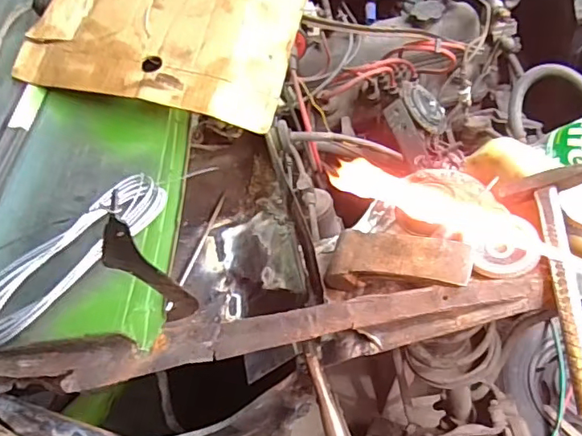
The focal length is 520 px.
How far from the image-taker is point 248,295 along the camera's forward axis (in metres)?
0.642

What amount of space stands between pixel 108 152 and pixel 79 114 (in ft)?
0.200

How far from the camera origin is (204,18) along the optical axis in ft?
2.147

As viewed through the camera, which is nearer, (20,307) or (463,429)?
(20,307)

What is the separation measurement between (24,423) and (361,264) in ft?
1.158

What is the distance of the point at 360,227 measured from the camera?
62.5 cm

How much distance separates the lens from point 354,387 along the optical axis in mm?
1526

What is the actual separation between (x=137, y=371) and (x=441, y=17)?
2.709 ft

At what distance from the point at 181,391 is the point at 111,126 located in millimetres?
350

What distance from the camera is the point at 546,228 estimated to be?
522 millimetres

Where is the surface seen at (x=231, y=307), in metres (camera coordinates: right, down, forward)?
(-0.069, 0.112, 0.643)

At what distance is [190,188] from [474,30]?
0.626m

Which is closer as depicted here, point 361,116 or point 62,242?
point 62,242

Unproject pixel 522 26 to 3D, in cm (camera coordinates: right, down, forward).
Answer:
(47.0, -38.1, 103.2)

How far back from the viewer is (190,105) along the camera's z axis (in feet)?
2.013

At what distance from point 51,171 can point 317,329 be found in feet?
1.082

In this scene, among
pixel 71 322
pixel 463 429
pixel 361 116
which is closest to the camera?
pixel 71 322

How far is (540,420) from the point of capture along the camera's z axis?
1.208 meters

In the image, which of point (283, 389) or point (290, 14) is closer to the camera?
point (283, 389)

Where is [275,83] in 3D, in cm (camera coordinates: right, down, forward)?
(-1.2, -15.2, 62.9)

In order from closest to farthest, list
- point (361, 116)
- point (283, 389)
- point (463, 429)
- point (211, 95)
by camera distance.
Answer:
point (283, 389) → point (211, 95) → point (463, 429) → point (361, 116)

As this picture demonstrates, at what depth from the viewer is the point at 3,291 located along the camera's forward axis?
50.8 cm

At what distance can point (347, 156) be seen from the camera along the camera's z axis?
37.32 inches
